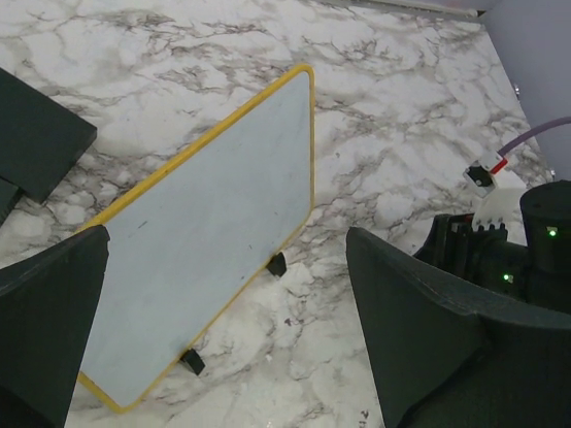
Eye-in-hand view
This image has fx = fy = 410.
The gripper's remaining advance to be level with the whiteboard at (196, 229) is 0.10 m.
In this image, the whiteboard sits on the gripper's left.
